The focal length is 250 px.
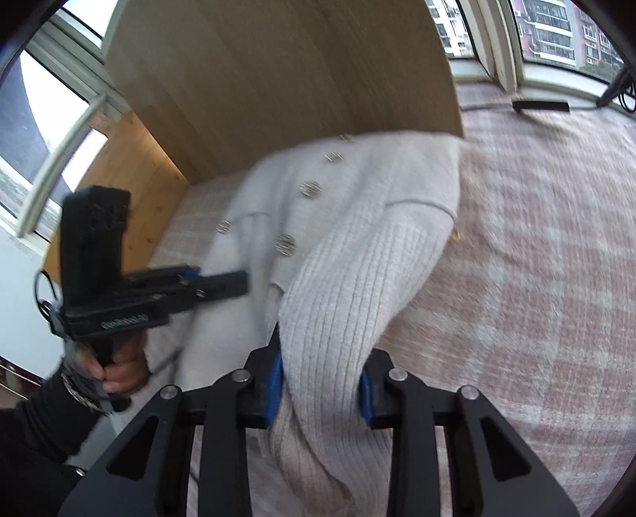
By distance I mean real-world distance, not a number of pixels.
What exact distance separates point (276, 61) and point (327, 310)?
335mm

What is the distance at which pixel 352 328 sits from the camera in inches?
3.65

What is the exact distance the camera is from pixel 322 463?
88 millimetres

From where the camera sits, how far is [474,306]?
148mm

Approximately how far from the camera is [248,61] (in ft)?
0.822

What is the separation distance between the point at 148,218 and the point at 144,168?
0.124 m

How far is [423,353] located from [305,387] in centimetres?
10.4

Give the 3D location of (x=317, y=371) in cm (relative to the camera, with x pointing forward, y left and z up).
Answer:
(9.0, 0.0, -4.1)

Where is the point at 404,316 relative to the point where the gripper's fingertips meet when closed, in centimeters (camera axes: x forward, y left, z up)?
(4.6, -6.5, -0.2)

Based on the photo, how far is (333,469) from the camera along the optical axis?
87 mm

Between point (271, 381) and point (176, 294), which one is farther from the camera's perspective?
point (176, 294)

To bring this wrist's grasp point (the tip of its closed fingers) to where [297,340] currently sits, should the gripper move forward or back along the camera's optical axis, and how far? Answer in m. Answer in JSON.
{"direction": "back", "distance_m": 0.033}

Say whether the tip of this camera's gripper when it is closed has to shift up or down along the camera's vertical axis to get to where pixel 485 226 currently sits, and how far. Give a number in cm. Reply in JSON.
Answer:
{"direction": "up", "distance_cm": 6.9}

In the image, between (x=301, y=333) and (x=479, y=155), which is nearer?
(x=301, y=333)

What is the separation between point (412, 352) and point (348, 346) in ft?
0.314

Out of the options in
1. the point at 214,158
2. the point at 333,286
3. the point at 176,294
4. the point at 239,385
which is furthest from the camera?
the point at 214,158

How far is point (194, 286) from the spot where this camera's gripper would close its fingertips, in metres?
0.102

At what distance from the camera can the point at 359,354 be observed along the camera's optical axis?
0.088m

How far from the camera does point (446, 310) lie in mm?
159

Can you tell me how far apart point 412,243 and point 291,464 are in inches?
4.86

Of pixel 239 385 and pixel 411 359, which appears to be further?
pixel 411 359

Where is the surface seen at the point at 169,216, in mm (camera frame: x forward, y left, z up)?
(514, 363, 121)

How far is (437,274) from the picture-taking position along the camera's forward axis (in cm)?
17.4

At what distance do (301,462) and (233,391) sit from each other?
6.1 cm

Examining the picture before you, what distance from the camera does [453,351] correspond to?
14.4cm

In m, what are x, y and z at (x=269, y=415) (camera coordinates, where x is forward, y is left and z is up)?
(0.067, 0.015, -0.048)

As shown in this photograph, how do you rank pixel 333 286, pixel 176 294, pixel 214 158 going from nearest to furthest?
pixel 333 286 → pixel 176 294 → pixel 214 158
